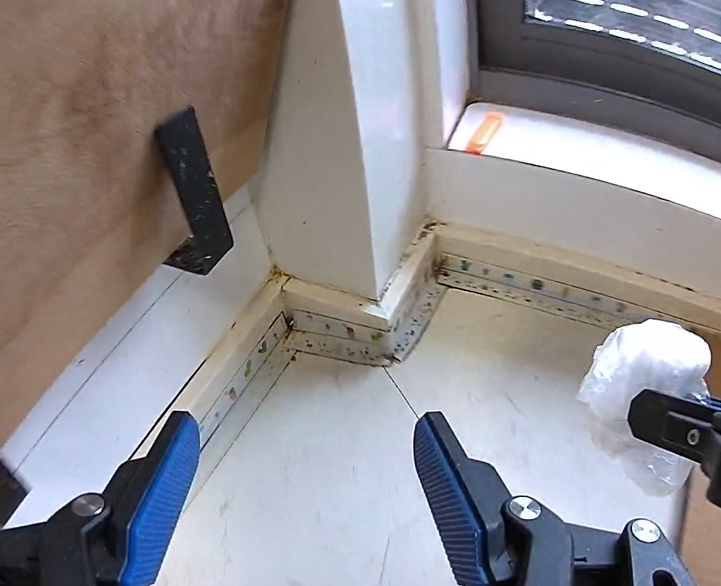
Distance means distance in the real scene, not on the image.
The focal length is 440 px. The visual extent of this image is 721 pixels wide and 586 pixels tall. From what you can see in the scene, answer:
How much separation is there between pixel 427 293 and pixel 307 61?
21.3cm

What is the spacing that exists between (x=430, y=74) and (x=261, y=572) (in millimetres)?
347

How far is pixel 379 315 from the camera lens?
30.6 cm

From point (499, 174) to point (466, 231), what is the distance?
6.1 cm

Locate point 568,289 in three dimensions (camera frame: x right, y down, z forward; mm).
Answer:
(176, -4, 342)

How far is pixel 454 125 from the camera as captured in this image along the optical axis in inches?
13.32

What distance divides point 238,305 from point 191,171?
0.523 ft

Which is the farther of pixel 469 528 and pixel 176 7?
pixel 176 7

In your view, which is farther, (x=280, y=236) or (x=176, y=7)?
(x=280, y=236)

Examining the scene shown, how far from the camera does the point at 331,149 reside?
239 mm

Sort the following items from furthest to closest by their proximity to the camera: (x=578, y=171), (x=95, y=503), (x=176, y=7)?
(x=578, y=171), (x=176, y=7), (x=95, y=503)

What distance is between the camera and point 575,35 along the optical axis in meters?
0.337

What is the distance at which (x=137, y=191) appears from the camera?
0.151m

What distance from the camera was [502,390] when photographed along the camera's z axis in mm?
299

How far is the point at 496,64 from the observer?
0.392 metres

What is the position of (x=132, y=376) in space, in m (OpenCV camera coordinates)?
(-0.131, 0.048, 0.227)

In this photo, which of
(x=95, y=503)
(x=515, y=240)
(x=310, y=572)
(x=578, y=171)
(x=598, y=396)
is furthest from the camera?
(x=515, y=240)

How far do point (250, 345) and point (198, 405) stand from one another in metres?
0.062

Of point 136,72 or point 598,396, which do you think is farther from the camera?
point 598,396

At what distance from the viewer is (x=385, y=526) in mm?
238

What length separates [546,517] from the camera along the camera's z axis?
0.241 feet

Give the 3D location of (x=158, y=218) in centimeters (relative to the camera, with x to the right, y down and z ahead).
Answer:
(-8.7, -3.3, 17.5)

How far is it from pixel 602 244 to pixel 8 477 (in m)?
0.395
